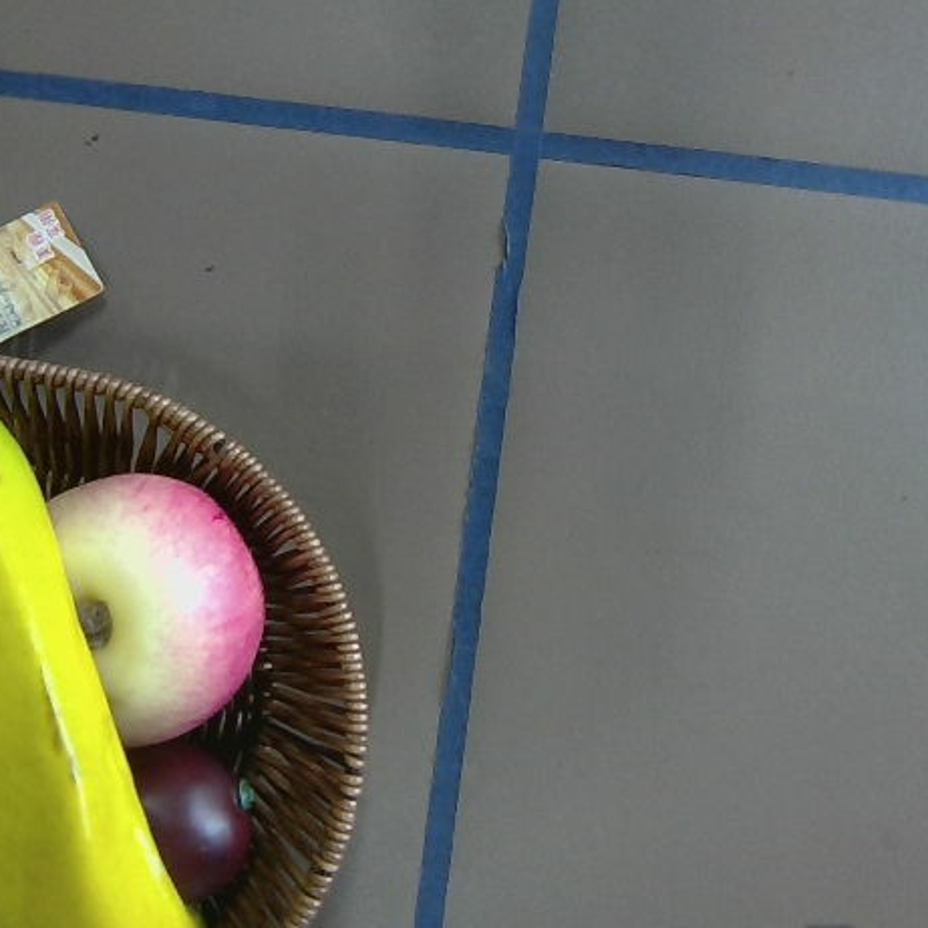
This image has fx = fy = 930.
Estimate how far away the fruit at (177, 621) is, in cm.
27.7
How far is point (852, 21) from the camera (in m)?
0.340
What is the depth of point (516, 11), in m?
0.342
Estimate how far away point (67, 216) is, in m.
0.343
